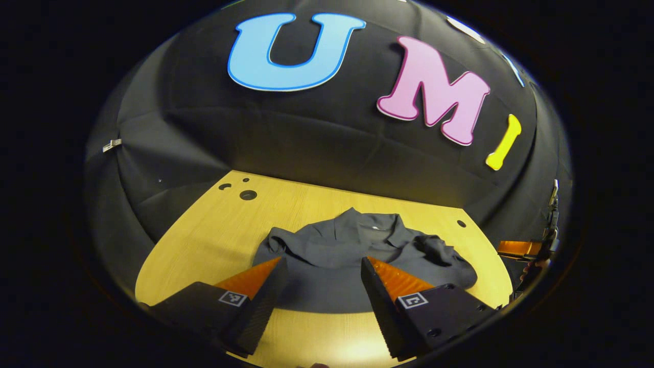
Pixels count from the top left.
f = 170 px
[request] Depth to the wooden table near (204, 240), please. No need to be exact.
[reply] 278 mm.
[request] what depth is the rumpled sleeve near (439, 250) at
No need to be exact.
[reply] 312 mm.
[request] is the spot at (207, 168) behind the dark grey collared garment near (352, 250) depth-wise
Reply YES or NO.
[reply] YES.
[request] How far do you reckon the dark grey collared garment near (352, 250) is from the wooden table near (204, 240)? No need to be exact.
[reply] 346 mm.
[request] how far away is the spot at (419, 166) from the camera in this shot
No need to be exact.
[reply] 426 mm.
